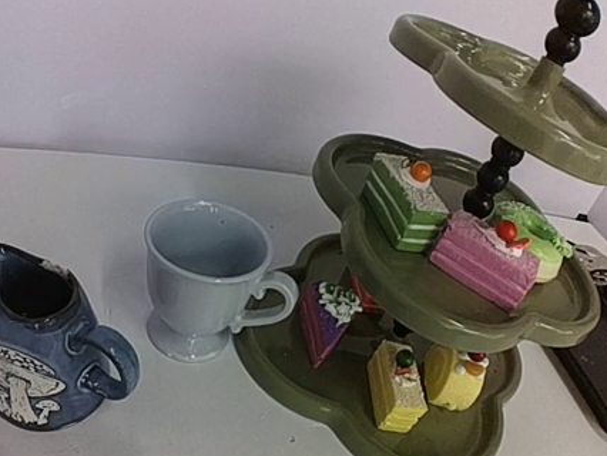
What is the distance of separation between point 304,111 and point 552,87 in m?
0.365

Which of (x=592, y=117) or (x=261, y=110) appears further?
(x=261, y=110)

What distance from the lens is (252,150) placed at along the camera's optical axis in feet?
2.013

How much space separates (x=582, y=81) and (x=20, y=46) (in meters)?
0.804

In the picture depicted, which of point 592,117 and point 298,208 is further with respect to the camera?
point 298,208

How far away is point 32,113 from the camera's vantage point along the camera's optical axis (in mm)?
496

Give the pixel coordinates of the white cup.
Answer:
(204, 277)

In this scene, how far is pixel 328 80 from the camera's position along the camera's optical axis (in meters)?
0.583

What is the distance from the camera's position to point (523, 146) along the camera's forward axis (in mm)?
210

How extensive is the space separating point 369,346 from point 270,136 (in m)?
0.317

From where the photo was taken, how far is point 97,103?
51.6 centimetres

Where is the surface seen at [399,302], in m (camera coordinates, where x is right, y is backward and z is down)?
(0.053, -0.262, 0.041)

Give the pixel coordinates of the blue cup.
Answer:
[34,344]

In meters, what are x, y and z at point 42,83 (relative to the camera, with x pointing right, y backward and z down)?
(-0.293, -0.480, -0.169)

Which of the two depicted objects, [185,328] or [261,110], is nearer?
[185,328]

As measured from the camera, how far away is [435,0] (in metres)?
0.549

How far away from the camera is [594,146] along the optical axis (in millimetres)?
202

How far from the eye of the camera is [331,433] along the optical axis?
33.0cm

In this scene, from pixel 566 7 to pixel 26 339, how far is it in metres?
0.368
